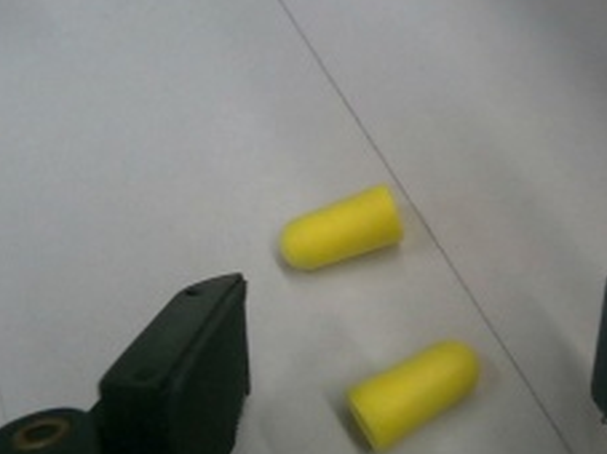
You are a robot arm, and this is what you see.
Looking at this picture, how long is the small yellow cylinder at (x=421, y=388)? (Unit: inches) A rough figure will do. 1
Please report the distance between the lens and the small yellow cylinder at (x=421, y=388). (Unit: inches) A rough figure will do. 4
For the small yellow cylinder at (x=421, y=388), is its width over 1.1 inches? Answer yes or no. No.
